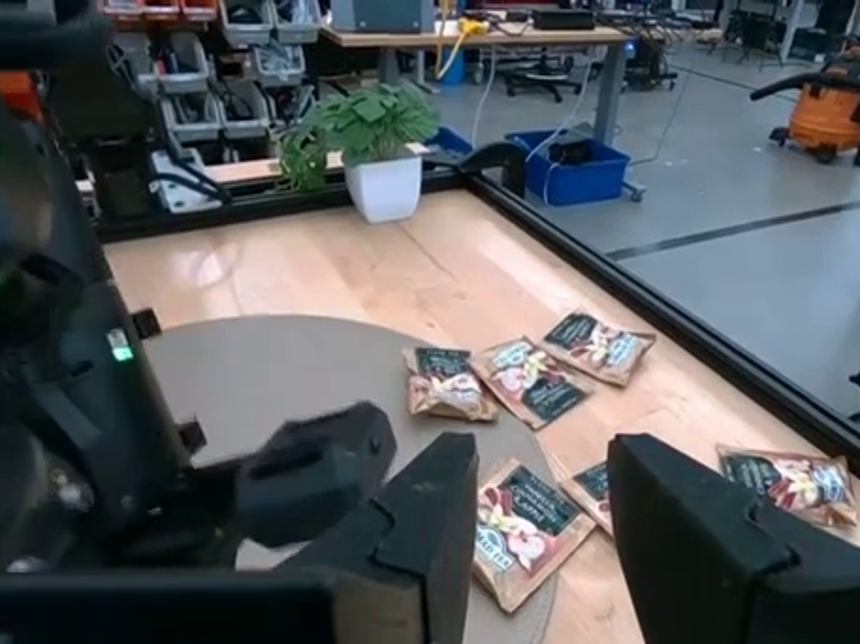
What horizontal-and-vertical displacement aligns the gripper with the red tea sachet seen at [804, 481]?
[A] left 184mm, up 153mm
[B] right 184mm, down 153mm
[C] right 184mm, up 153mm
[D] left 184mm, down 153mm
B
fingertips to the red tea sachet seen at [804, 481], forward component along the gripper's axis only?
[A] 460mm
[B] 219mm
B
